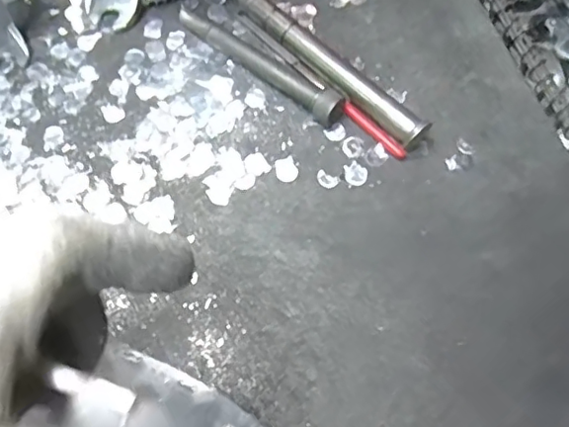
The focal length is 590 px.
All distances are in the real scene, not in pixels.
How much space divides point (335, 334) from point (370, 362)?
0.086 ft

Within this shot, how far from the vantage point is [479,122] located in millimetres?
427

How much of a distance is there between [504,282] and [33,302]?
29.0cm

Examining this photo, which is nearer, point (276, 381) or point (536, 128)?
point (276, 381)

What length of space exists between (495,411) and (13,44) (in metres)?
0.41

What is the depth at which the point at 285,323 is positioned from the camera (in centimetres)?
36.0

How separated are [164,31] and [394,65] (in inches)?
7.12

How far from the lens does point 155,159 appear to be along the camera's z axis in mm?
408

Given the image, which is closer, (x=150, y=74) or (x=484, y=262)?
(x=484, y=262)

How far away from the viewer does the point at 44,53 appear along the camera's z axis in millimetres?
447

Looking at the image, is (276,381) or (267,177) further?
(267,177)

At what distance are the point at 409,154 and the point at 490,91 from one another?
8.6cm

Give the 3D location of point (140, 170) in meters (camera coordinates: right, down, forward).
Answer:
(-0.098, -0.029, 0.404)

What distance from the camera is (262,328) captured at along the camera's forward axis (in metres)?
0.36

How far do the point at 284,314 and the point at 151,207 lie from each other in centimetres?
11.4

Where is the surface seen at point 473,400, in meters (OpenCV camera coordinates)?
(0.108, 0.107, 0.340)

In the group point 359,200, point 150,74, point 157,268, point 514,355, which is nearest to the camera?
point 157,268

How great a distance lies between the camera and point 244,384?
34.5cm

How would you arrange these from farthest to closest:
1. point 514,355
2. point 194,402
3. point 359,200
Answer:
point 359,200, point 514,355, point 194,402

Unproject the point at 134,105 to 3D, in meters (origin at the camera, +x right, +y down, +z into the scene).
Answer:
(-0.109, -0.079, 0.428)

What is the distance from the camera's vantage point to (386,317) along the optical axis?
362mm

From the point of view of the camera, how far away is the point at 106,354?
0.33 m

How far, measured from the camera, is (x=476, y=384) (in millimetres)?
345
